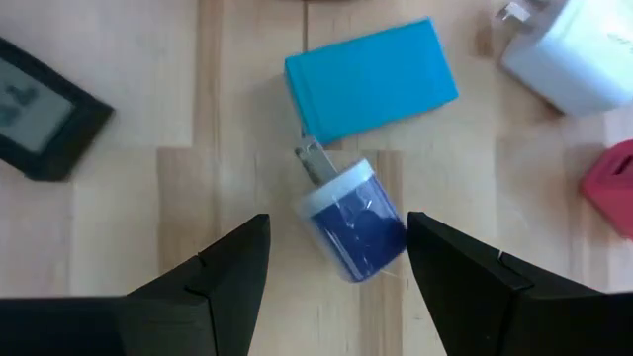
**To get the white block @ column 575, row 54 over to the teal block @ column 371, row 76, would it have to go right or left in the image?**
Left

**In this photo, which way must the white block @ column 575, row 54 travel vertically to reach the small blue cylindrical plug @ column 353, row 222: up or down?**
Down

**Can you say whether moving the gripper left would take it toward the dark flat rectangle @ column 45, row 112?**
Yes

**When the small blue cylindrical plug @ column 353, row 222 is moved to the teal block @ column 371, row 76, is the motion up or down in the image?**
Up

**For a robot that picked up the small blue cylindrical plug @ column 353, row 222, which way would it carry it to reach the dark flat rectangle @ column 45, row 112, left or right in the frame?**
Left

